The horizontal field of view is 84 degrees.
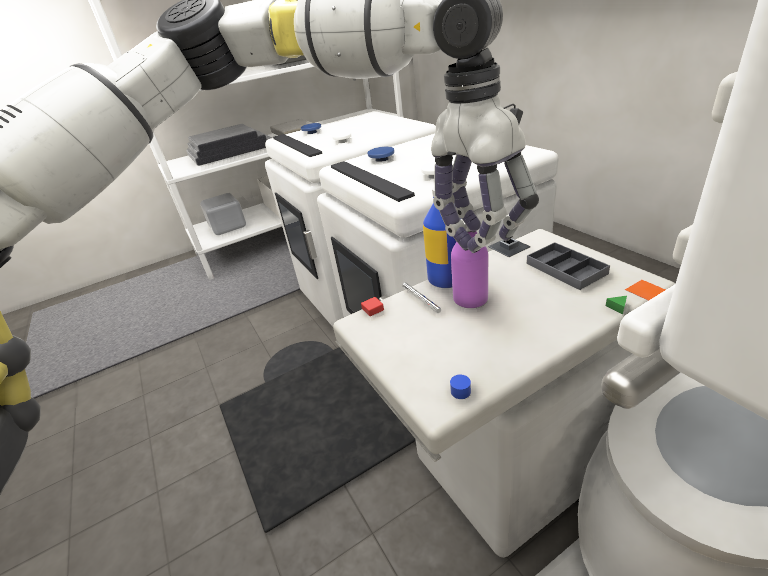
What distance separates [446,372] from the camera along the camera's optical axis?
81.5cm

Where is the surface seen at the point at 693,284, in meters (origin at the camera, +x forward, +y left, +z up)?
(0.337, -0.243, 0.003)

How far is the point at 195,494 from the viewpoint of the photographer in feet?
5.224

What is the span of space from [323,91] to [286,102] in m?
0.317

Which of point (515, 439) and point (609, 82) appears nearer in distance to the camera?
point (515, 439)

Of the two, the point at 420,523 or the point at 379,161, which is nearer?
the point at 420,523

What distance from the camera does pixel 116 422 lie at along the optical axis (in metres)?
1.947

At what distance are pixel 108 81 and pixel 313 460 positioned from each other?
54.25 inches

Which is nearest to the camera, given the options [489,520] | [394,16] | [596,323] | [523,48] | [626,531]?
[394,16]

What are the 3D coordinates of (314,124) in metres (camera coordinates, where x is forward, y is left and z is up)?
(2.149, 0.347, 0.817)

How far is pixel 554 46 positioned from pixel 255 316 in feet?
7.665

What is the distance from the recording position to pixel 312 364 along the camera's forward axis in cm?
207.2

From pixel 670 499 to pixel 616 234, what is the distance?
206.7cm

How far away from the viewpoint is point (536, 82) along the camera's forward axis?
2.687 metres

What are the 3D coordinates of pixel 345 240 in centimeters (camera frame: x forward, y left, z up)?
(159.5, 14.3, 17.6)

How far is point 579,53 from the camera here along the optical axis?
2.378 m

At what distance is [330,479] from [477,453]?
0.675 m

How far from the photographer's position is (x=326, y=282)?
2056 millimetres

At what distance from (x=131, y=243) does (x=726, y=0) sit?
3.624 meters

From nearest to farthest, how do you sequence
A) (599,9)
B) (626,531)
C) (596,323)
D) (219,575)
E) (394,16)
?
1. (394,16)
2. (596,323)
3. (626,531)
4. (219,575)
5. (599,9)

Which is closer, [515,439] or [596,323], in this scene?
[596,323]

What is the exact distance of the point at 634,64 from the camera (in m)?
2.155

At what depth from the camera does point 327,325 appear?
234.3cm
